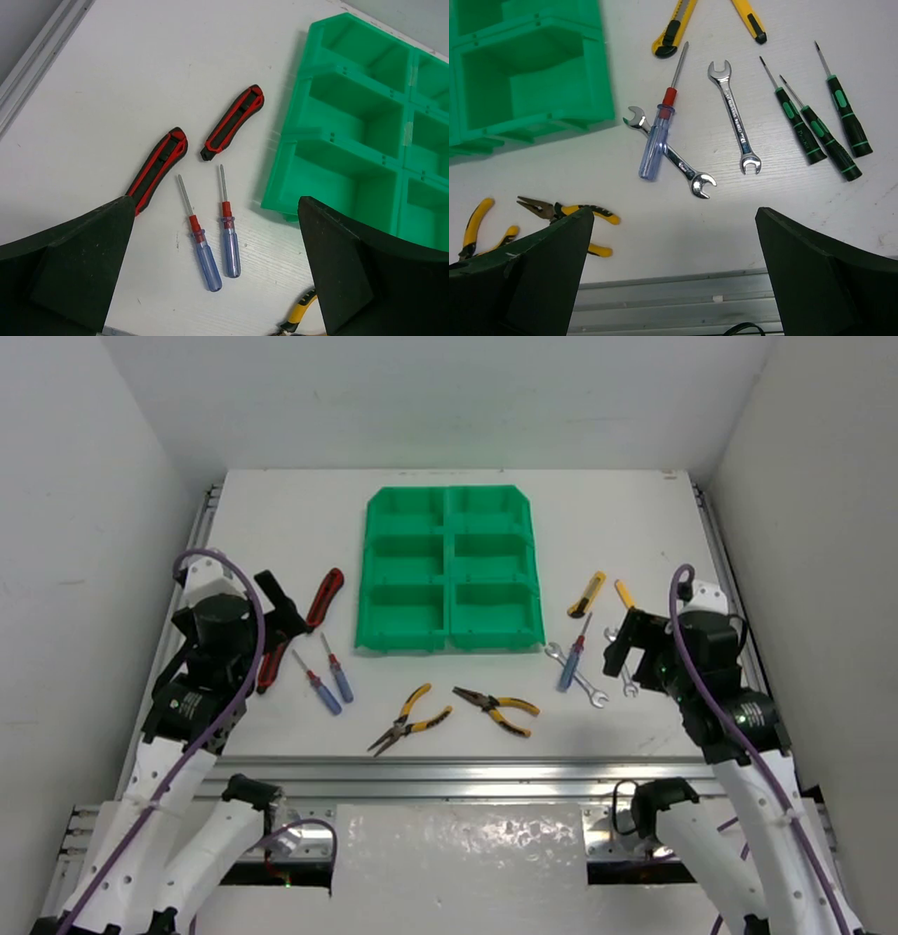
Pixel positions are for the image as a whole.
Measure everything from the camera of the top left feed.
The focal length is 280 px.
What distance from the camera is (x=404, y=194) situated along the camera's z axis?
0.387 m

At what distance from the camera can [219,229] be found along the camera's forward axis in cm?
38.7

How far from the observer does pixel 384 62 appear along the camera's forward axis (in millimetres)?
509

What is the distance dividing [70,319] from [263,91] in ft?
1.426

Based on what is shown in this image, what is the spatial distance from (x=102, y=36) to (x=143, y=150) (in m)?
0.194

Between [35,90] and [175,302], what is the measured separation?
0.344 m

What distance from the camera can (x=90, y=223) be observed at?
0.338 feet

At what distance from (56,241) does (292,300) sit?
14.63 inches

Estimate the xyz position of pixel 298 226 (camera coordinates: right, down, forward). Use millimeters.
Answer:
(110, 83, 417)

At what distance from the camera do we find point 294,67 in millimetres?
496

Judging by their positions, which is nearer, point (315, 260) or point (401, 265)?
point (401, 265)

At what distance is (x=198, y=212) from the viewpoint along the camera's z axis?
385mm

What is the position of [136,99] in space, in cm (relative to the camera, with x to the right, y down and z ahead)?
(-13.3, -10.7, 40.4)

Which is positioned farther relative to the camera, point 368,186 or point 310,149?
point 368,186

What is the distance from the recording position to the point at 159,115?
0.407 metres

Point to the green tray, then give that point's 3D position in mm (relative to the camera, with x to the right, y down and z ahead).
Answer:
(284, 168), at (83, -5, 390)

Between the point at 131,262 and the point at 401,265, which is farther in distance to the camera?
the point at 131,262

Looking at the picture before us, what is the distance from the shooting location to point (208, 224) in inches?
15.13
